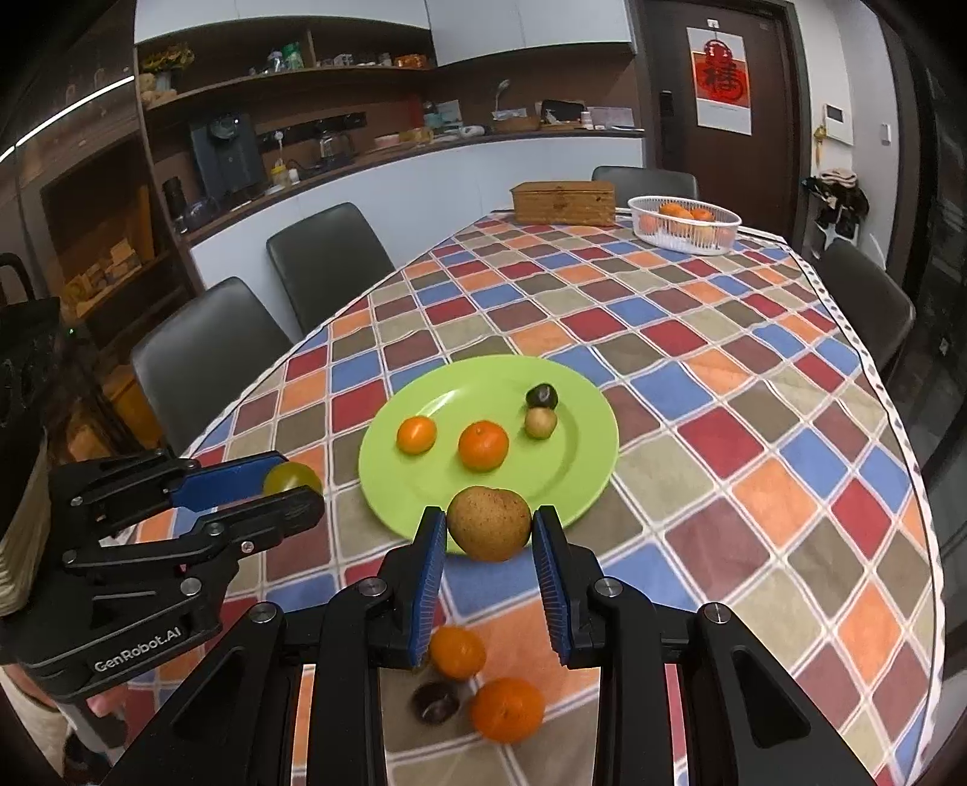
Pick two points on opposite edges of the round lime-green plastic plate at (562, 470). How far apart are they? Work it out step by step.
True size ≈ 21.9 cm
Edges: (359, 455), (617, 432)
Size in pixels = √((617 − 359)² + (455 − 432)²) = 259 px
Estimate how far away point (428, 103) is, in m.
1.678
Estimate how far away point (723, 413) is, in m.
0.309
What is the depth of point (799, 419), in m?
0.283
